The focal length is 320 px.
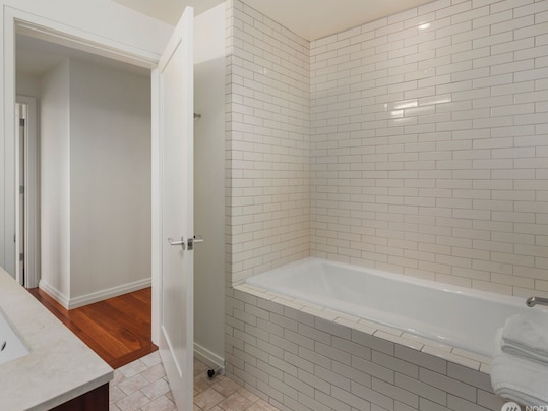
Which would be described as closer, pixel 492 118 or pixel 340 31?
pixel 492 118

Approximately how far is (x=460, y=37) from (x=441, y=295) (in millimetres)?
1627

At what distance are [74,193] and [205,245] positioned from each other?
1745mm

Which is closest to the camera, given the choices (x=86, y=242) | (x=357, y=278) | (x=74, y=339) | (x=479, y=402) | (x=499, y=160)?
(x=74, y=339)

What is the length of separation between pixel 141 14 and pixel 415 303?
2.70 m

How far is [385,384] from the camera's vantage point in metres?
1.41

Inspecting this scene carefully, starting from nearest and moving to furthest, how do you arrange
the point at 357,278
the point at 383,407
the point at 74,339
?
the point at 74,339
the point at 383,407
the point at 357,278

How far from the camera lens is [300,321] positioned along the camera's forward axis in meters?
1.71

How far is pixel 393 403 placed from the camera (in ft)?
4.57

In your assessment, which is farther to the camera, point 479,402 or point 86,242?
point 86,242

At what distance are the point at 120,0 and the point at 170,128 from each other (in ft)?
2.90

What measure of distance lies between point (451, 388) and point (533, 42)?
1.86 metres

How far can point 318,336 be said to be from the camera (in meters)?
1.63

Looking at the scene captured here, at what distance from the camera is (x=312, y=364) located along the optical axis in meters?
1.66

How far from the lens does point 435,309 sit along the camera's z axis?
2059 millimetres

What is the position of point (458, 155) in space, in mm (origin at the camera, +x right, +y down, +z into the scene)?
(1167, -319, 2035)

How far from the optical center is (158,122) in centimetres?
233

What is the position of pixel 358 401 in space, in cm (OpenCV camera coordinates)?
(40, 93, 150)

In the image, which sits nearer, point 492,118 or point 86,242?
point 492,118

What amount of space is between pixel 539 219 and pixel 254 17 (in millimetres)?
2144

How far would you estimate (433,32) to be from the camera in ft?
6.88

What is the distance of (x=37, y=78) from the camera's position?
3.56 meters

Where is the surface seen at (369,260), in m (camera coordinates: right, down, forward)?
(0.73, 0.43, 2.44)
